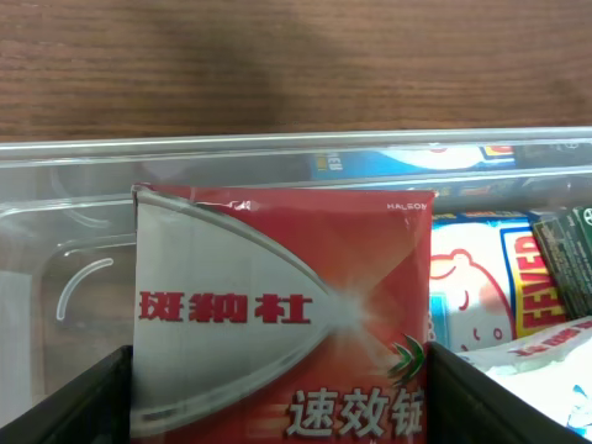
From the tips of the fingers, how far forward along the approach axis is the container @ (x=24, y=333) in m? No need to be exact.
0.05 m

Are the gripper fingertips closer than 0.0087 m to the red packet @ (x=281, y=307)?
A) Yes B) No
B

What lateral offset separates the container @ (x=24, y=333) from the gripper's fingertips?
A) 0.10 m to the left B) 0.10 m to the right
A

